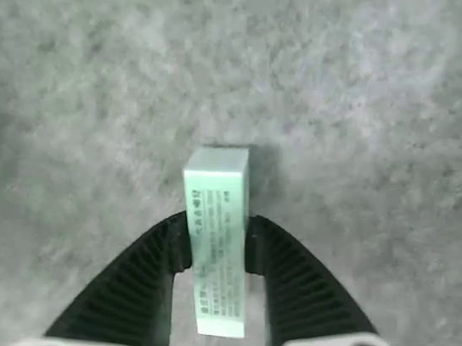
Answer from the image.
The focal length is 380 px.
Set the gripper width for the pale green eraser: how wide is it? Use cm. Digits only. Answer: 1.6
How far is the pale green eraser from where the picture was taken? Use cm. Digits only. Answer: 11.2
